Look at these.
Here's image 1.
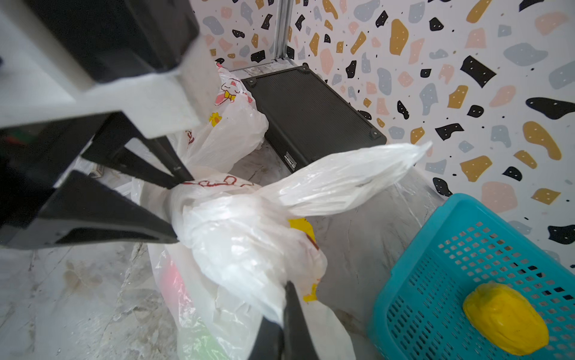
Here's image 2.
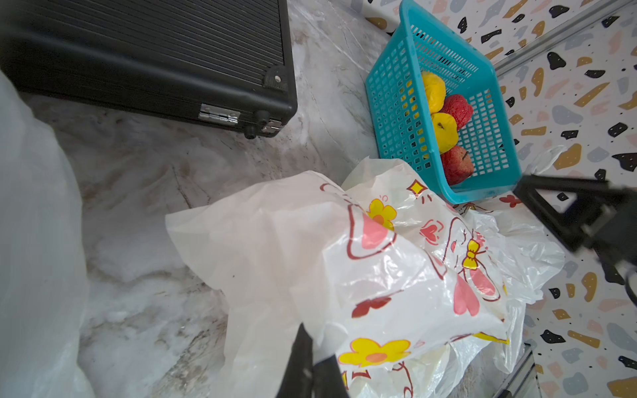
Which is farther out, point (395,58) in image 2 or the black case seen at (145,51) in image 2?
point (395,58) in image 2
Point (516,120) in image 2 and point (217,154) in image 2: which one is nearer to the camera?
point (217,154) in image 2
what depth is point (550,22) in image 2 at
20.2 inches
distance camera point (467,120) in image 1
14.8 inches
